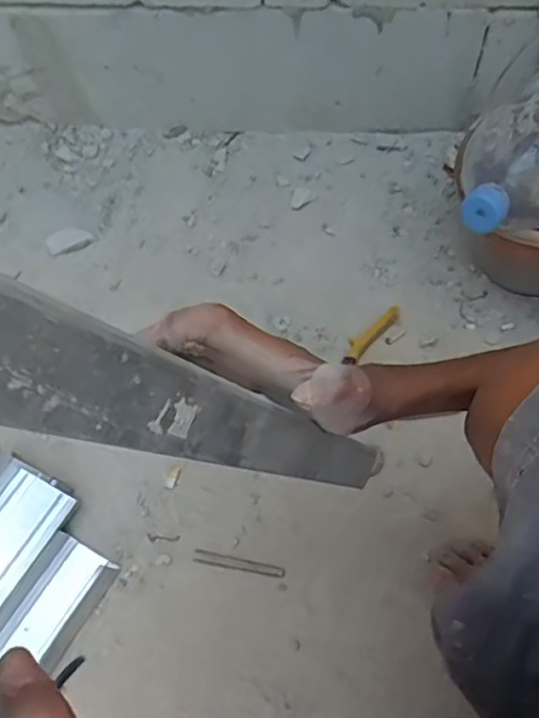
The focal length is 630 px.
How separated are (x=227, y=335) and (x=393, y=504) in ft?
1.519

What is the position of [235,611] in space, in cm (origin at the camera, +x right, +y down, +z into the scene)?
(-3.7, 27.8, 67.9)

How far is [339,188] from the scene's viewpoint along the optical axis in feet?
3.082

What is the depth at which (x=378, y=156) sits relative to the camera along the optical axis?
966 mm

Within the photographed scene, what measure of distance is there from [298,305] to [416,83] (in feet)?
1.188

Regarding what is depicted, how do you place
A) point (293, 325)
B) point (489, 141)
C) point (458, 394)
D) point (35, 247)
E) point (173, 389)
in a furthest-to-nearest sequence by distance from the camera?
point (35, 247) → point (293, 325) → point (489, 141) → point (458, 394) → point (173, 389)

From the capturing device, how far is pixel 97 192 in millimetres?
988

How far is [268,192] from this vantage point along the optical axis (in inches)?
37.11

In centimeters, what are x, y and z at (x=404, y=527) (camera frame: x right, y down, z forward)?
(15.6, 19.4, 70.9)

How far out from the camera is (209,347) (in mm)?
339

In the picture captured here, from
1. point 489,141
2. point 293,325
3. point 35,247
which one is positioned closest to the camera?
point 489,141

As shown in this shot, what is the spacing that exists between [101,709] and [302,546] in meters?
0.270

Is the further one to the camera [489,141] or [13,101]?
[13,101]

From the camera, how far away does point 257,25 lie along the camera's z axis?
34.42 inches

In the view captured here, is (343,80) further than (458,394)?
Yes

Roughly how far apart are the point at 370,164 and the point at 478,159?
13.79 inches

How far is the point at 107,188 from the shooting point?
3.241 feet

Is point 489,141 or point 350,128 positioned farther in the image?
point 350,128

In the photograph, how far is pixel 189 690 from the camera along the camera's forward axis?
645 mm

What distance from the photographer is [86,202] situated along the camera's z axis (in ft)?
3.202

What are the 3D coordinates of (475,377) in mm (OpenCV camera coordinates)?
(139, 13, 420)

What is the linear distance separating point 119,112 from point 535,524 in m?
0.938

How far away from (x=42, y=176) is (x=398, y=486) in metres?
0.716
